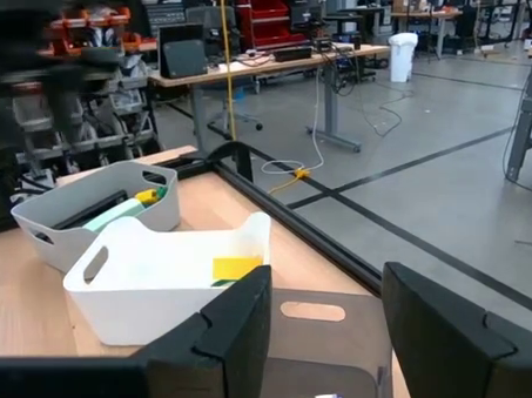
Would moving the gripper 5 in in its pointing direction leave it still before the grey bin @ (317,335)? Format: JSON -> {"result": true}
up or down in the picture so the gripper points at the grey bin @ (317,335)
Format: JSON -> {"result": "down"}
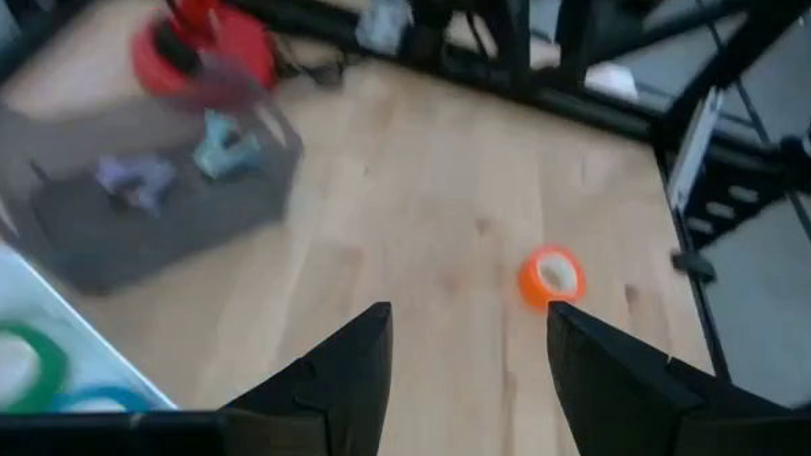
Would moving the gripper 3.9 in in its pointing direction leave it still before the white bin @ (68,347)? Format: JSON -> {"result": true}
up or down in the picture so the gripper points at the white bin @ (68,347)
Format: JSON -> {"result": "down"}
